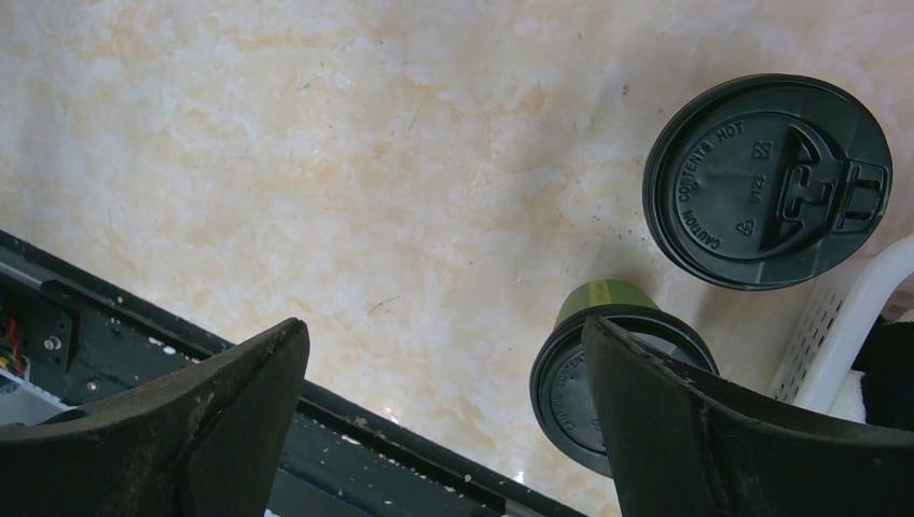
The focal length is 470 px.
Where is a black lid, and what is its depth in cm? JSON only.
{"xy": [770, 167], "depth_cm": 18.3}
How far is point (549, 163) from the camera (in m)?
0.315
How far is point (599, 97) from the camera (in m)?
0.298
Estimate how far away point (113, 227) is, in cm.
41.0
